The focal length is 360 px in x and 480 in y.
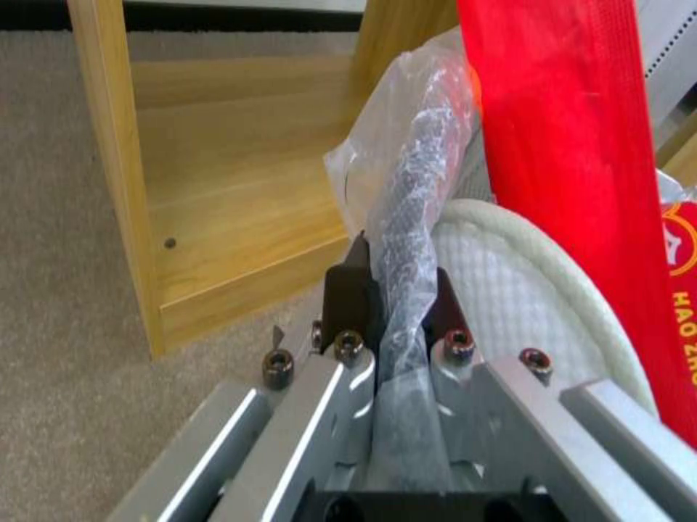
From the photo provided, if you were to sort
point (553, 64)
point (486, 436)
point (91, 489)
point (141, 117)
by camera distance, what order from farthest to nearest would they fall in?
1. point (141, 117)
2. point (91, 489)
3. point (553, 64)
4. point (486, 436)

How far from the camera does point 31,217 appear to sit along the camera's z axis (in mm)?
505

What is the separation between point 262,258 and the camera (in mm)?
480

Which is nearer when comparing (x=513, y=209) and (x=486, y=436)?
(x=486, y=436)

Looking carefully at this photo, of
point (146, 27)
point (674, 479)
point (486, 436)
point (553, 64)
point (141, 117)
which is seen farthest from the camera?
point (146, 27)

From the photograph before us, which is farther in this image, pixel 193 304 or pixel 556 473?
pixel 193 304

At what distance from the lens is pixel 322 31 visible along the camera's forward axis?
1046 mm

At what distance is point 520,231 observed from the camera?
0.579 feet

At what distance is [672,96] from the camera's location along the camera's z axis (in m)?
1.328

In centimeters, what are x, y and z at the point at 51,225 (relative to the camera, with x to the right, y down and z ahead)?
(-42.8, -4.1, 50.8)

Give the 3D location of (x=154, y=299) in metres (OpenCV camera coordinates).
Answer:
(-0.214, 0.030, 0.392)

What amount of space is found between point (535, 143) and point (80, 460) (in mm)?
490

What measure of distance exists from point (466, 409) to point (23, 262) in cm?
60.3

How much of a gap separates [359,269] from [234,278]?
364 mm

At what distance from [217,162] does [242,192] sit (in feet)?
0.200

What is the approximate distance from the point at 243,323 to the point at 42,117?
1.482 ft

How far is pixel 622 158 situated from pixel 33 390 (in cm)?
56.5

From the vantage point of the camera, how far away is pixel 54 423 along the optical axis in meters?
0.398

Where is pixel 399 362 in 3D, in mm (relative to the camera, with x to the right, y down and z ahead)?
(15, 21, 101)

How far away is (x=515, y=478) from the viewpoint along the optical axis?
76 millimetres

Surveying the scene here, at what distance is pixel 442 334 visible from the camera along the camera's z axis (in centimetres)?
10.5

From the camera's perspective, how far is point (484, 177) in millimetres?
202

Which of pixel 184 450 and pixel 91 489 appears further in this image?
pixel 91 489
